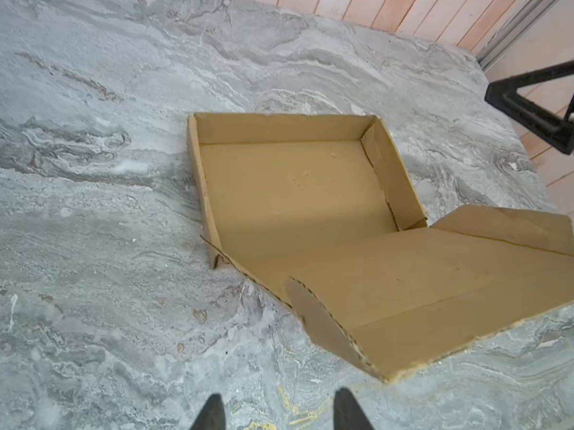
In this picture, the box located at column 396, row 289 is left of the gripper or right?
A: right
B: left
Answer: A
Given the gripper's current pointing direction, how far ahead of the fingertips is the box located at column 396, row 289?
A: 54 mm
B: 115 mm
Answer: B
